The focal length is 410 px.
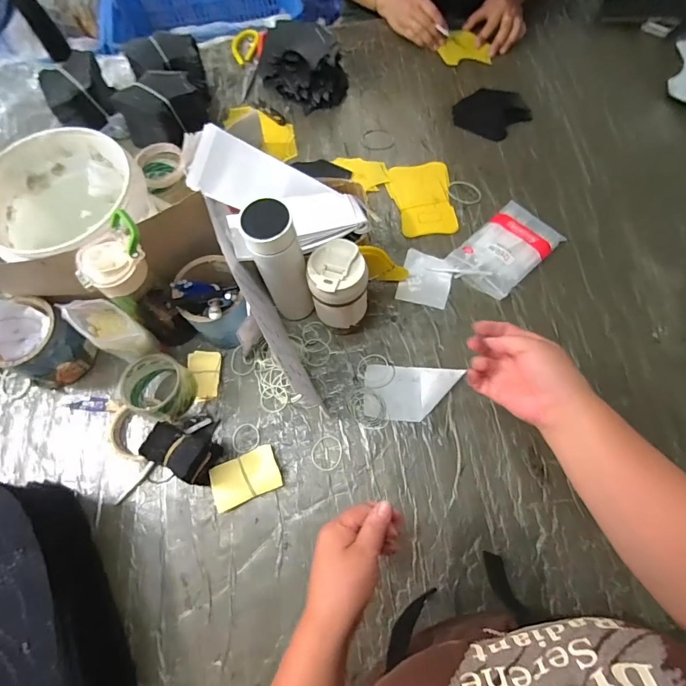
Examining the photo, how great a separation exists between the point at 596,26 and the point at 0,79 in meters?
1.190

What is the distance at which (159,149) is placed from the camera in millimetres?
707

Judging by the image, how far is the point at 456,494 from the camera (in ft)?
1.847

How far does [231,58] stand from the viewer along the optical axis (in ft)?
2.837

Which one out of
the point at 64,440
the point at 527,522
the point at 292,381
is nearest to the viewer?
the point at 292,381

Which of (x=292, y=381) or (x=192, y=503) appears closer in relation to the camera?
(x=292, y=381)

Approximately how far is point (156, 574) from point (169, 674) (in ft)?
0.366

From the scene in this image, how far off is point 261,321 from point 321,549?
25.0cm

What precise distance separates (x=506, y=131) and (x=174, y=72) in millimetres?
629

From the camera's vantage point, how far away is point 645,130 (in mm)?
736

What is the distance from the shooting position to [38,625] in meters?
0.435

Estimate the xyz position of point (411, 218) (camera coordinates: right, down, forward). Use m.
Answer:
(0.123, -0.222, 0.718)

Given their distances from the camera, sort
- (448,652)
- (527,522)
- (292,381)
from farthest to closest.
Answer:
(527,522)
(292,381)
(448,652)

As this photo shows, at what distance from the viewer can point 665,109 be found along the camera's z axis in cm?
74.9

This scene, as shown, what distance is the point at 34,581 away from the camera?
1.468 ft

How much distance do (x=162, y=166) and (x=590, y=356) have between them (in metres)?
0.801

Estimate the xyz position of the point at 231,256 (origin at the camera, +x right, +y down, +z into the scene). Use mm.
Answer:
(-158, -124, 581)

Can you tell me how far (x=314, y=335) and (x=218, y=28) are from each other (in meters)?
1.087

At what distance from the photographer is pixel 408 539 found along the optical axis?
1.797 ft

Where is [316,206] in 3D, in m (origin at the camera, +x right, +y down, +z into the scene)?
(-0.042, -0.217, 0.640)

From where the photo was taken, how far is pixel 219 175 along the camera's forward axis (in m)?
0.616

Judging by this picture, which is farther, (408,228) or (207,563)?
(408,228)

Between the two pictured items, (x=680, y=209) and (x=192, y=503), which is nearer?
(x=192, y=503)
